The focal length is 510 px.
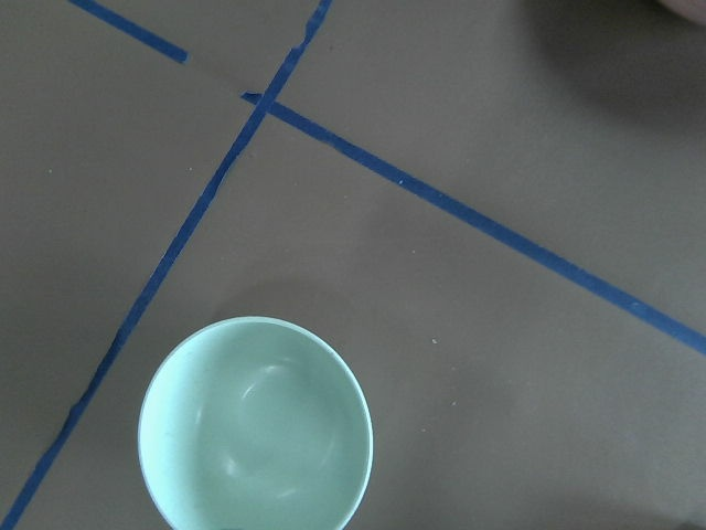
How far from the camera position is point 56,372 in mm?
360

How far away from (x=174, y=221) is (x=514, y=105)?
0.799 ft

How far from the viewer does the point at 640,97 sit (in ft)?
1.055

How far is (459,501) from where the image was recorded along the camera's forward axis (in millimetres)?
314

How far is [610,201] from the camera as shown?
0.318 metres

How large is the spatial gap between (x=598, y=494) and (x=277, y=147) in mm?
299

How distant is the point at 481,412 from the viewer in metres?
0.317

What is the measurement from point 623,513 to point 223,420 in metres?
0.250

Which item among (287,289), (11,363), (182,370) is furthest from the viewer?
(11,363)

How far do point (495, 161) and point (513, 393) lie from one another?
14.7 centimetres

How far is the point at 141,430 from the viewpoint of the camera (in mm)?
289

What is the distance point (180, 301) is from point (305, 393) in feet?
0.355

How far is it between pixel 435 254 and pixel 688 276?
0.152m

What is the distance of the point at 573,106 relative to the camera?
1.073ft

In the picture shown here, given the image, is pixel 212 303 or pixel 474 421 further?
pixel 212 303

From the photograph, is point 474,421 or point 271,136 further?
point 271,136

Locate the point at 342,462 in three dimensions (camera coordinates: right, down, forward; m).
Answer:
(-0.007, 0.121, 0.311)

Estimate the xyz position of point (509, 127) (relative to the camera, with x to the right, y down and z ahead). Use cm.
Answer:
(10.1, -8.8, 33.2)

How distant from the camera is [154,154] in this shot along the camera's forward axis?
36.7 centimetres

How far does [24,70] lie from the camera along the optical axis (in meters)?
0.390

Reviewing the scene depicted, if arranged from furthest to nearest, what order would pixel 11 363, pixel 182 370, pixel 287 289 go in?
pixel 11 363 > pixel 287 289 > pixel 182 370

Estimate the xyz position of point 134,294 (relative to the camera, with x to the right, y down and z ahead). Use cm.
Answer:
(-15.5, 2.2, 35.8)

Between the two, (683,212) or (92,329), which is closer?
(683,212)
